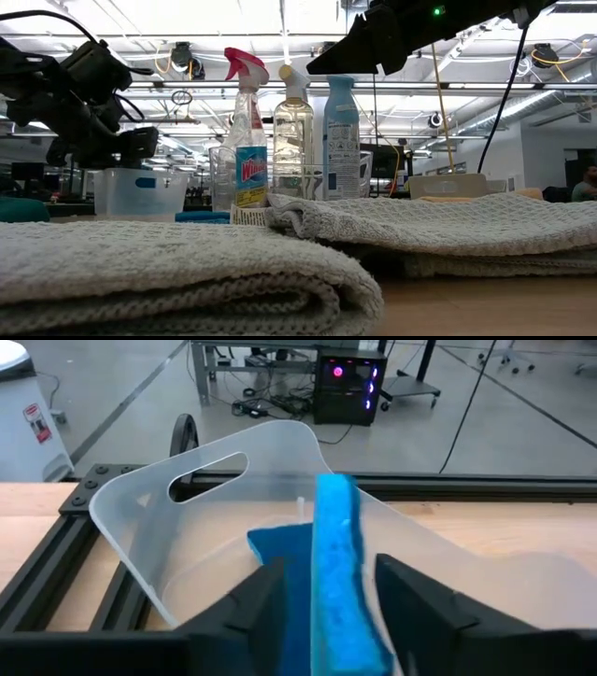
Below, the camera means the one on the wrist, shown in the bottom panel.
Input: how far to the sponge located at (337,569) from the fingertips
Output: 0.8 centimetres
